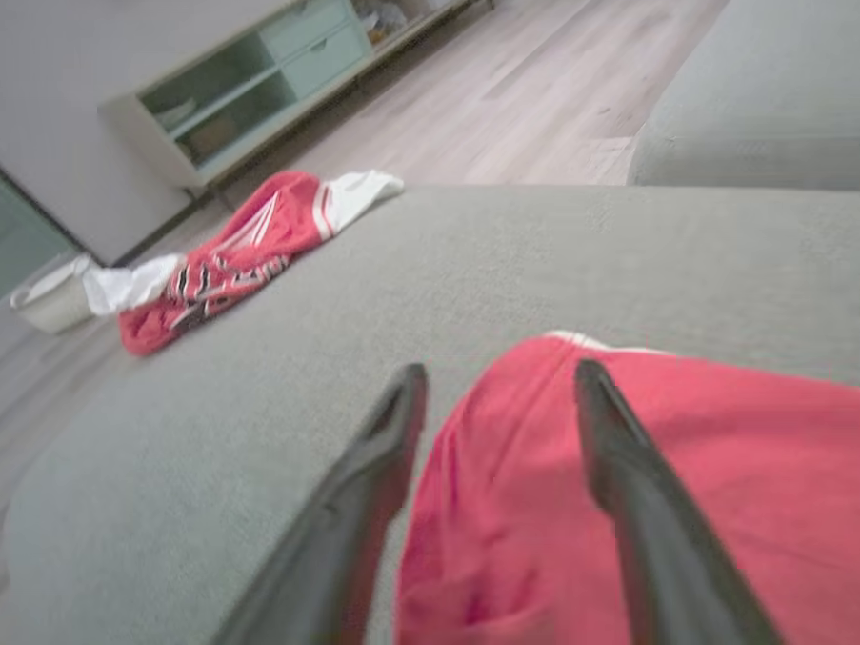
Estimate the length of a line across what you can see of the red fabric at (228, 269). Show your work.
Real span ≈ 24.5 cm
Edges: (135, 354), (321, 186)
Span in pixels = √((321 - 135)² + (354 - 186)²) = 251 px
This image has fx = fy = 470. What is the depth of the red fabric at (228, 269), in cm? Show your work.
Depth = focal length · real span / span in pixels = 470 · 24.5 / 251 = 45.9 cm
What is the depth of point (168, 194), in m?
2.00
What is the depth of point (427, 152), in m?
1.58
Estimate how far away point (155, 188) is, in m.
1.97
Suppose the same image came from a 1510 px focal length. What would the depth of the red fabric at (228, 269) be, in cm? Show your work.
Depth = focal length · real span / span in pixels = 1510 · 24.5 / 251 = 147.4 cm
